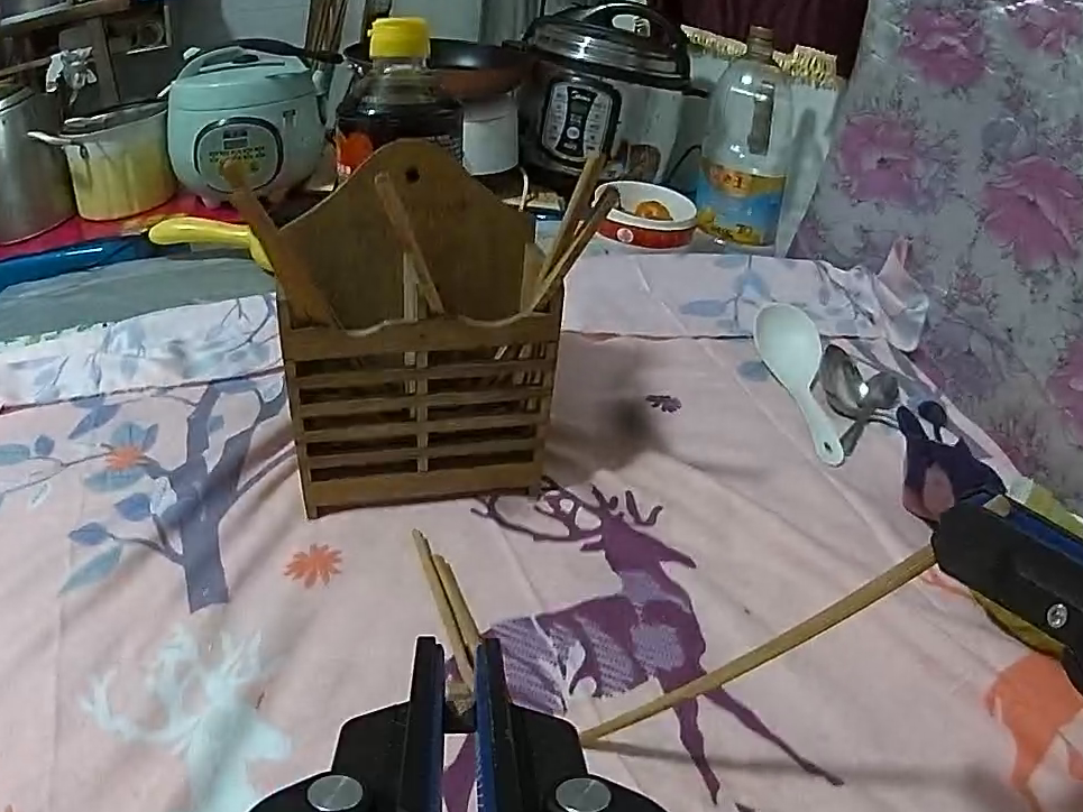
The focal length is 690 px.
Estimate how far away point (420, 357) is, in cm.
34.8
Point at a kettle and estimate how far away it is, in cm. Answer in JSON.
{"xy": [2, 162], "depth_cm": 72.2}
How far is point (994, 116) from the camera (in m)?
0.432
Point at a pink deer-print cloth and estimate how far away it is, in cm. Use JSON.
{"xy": [6, 620], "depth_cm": 31.2}
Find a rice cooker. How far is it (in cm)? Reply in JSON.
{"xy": [242, 128], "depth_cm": 74.9}
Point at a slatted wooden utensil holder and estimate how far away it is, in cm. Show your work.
Pixel: (422, 395)
Edge pixels: (281, 337), (563, 302)
Size in the image = sqrt((563 - 281)^2 + (337 - 302)^2) = 284 px
Real size: about 14.4 cm
Depth = focal length * real size / size in the image = 690 * 14.4 / 284 = 35.0 cm
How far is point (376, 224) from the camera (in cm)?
35.8
